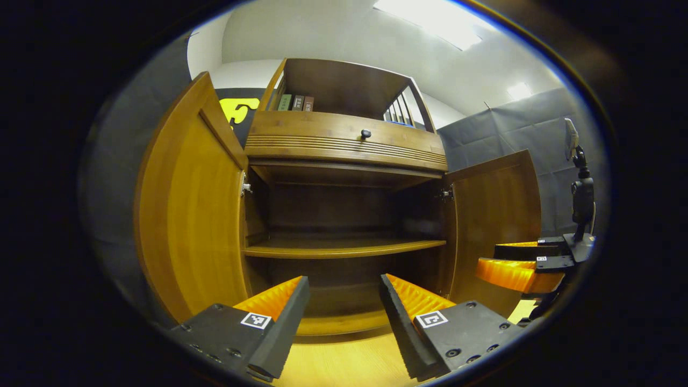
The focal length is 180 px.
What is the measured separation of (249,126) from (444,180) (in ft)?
3.065

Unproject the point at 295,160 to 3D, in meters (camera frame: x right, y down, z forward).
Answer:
(-0.105, -0.089, 0.365)

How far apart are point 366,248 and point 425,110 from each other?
0.592 meters

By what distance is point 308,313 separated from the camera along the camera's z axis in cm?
46.0

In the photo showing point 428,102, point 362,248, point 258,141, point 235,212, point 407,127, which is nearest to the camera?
point 235,212

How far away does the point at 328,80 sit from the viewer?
0.637 metres

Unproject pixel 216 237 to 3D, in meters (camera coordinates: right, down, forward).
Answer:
(-0.179, 0.067, 0.189)

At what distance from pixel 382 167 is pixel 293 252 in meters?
0.309

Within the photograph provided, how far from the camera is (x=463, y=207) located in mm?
387

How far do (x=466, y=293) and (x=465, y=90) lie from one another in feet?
7.539

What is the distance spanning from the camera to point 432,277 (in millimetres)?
461

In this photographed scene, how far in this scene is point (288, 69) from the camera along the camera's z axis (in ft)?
1.750

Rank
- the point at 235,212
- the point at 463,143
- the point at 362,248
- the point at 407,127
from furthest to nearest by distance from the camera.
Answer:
the point at 463,143 > the point at 407,127 > the point at 362,248 > the point at 235,212

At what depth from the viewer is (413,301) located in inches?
3.43

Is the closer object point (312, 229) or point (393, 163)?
point (393, 163)

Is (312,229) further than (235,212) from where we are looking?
Yes

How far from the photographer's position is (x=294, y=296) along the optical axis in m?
0.099

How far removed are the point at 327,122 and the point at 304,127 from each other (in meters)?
0.062

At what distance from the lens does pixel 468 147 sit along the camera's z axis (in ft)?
3.383

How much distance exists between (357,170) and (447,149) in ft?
4.038

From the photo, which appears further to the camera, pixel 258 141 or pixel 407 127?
pixel 407 127

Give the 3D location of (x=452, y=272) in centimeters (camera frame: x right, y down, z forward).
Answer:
(31.9, 25.4, 38.0)

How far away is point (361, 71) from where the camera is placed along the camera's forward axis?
575mm
